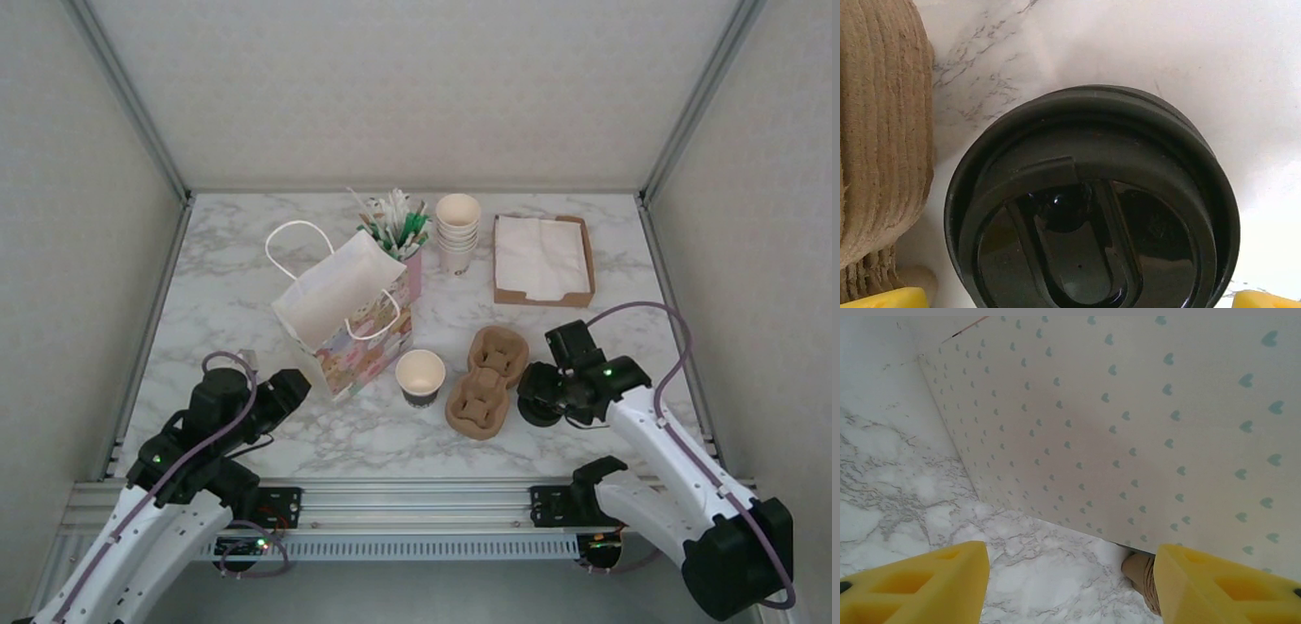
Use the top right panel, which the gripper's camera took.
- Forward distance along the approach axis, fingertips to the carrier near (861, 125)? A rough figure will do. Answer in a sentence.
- The carrier near (861, 125) lies ahead of the gripper tips, along the gripper axis, by 2 centimetres.
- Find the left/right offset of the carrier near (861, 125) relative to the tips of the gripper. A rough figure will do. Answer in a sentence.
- The left-right offset of the carrier near (861, 125) with respect to the end effector is 6 centimetres to the left.
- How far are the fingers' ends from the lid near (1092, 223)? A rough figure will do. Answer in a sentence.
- From the end effector fingertips to the lid near (1092, 223) it is 2 centimetres.
